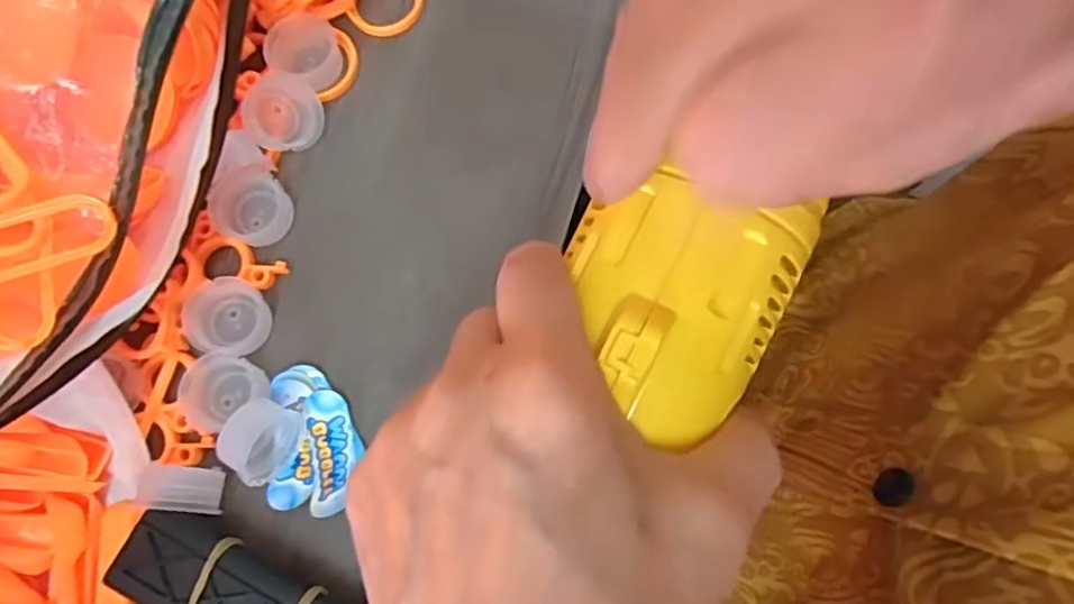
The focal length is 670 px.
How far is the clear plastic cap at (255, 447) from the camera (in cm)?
24.8
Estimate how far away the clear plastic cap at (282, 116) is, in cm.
28.0
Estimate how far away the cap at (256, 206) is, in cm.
27.4
